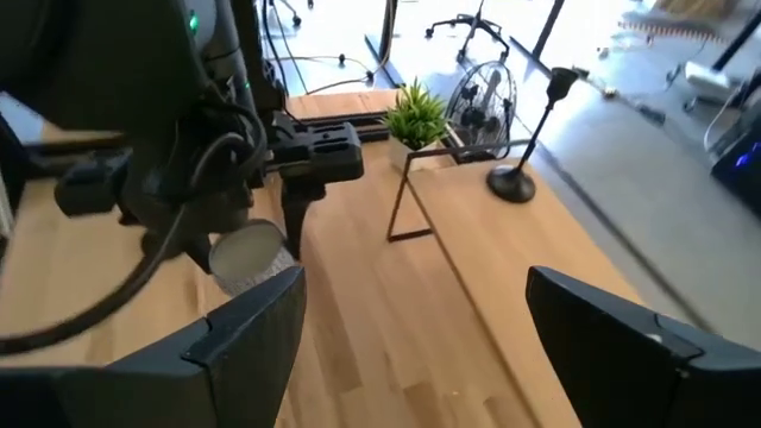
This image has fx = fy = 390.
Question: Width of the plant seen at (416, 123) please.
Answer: 0.103 m.

